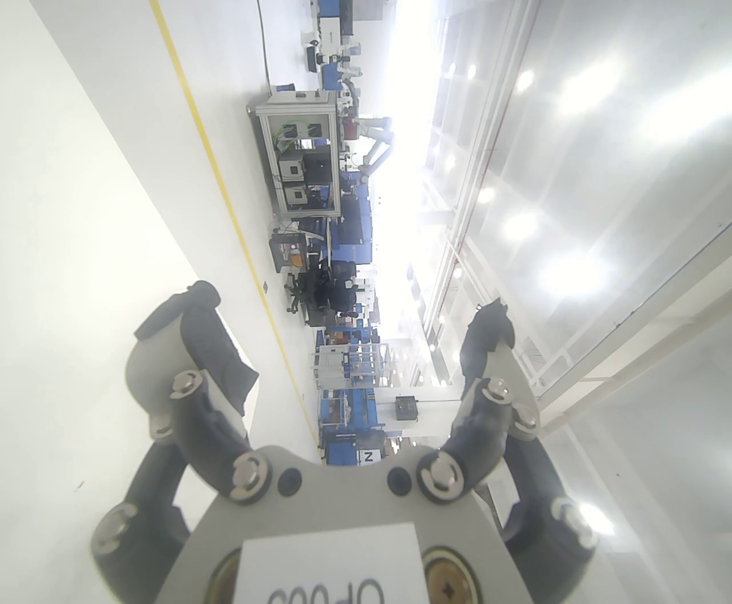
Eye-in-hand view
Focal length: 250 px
Tell me the distance between the camera and the spot at column 286, row 23. (Unit: meters)

4.1 m

Check: the spot at column 613, row 151 nearer than 2 m to camera? True or false?

False

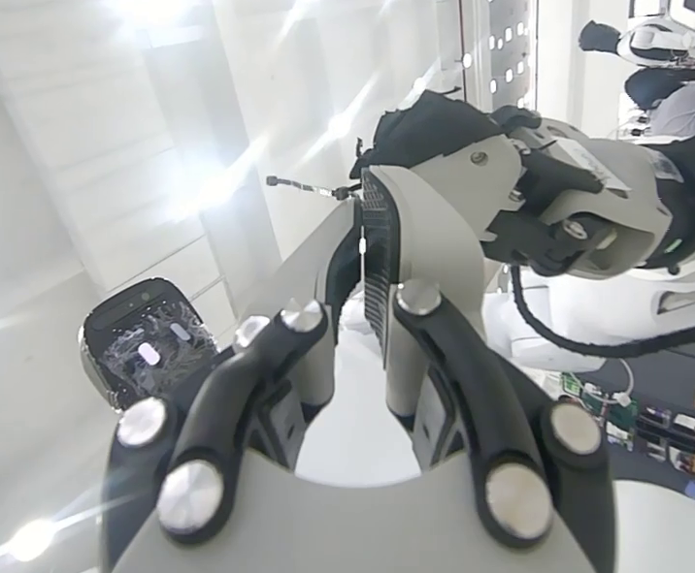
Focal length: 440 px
Tell me the distance between the camera and the spot at column 232, row 78. (Unit: meters)

4.6 m

Check: the spot at column 60, row 178 nearer than 9 m to camera? True or false?

True

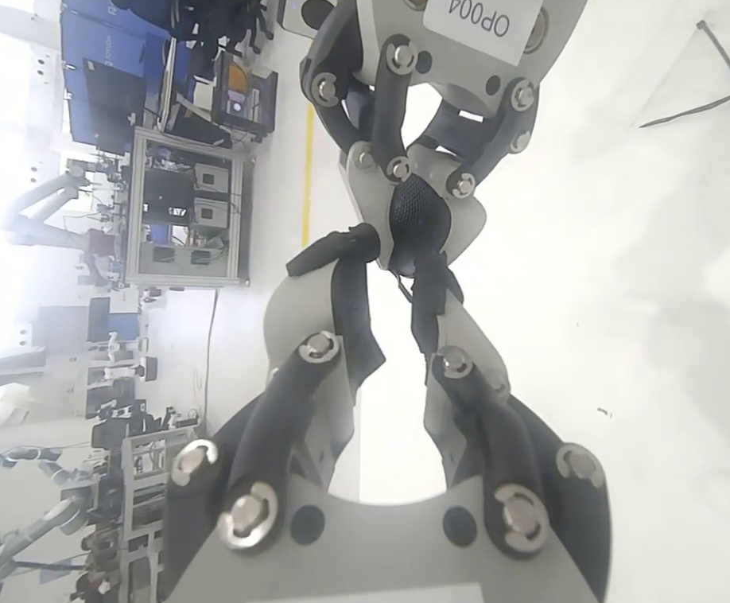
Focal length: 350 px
Tell me the distance between the camera and the spot at column 370, row 21. (Unit: meters)

0.1 m

Check: the spot at column 515, row 71 nearer than 0.05 m to camera? True or false?

False

